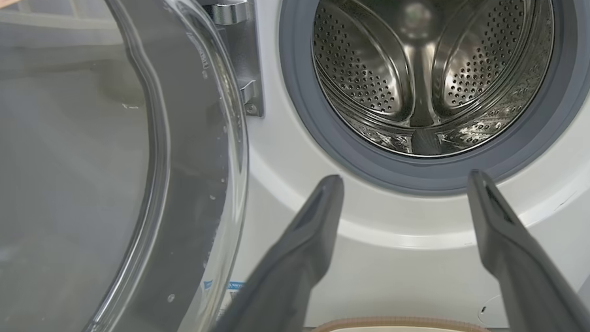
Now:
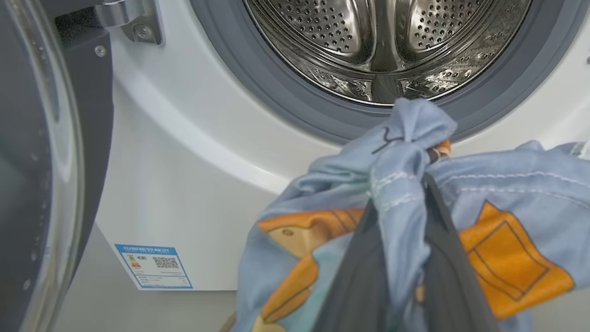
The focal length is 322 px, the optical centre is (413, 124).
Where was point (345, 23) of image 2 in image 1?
[389, 88]
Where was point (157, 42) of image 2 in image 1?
[260, 115]
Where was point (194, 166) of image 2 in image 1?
[276, 212]
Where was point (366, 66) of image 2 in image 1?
[407, 123]
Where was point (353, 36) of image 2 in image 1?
[395, 98]
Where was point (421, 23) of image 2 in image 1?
[454, 84]
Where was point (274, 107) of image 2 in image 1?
[341, 162]
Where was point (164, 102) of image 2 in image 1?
[258, 160]
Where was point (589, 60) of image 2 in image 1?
out of view
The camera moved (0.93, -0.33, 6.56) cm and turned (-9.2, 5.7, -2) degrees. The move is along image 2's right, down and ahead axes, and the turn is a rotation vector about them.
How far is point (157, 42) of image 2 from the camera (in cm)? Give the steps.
Match in image 1: (260, 115)
Lens distortion: too large to triangulate
Estimated depth ≈ 24.5 cm
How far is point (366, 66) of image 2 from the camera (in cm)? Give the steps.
Match in image 1: (407, 123)
Lens distortion: small
Without the rotation = (407, 123) rotated by (9.2, -5.7, 2) degrees = (375, 70)
Disparity in x = 375 − 366 = 9 px, too small to triangulate
Estimated depth ≈ 63.0 cm
